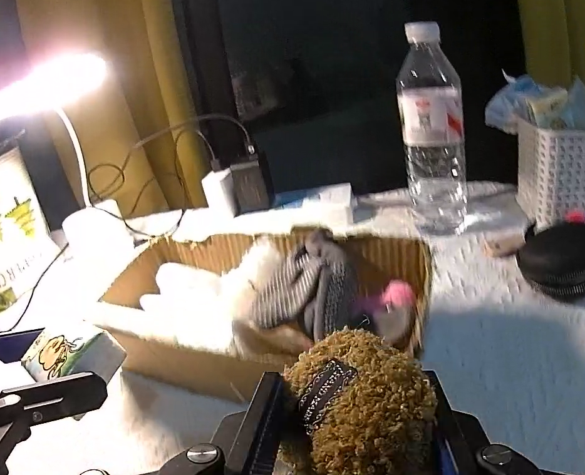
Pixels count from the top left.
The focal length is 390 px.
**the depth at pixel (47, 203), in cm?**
~67.7 cm

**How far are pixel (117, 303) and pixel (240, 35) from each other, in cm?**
~68.5 cm

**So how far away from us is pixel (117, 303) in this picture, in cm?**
~32.0 cm

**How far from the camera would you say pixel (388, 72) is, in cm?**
~84.2 cm

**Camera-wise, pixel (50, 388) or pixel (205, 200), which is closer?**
Pixel (50, 388)

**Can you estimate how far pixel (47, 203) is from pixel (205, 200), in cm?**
~34.0 cm

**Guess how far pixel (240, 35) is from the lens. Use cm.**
~77.9 cm

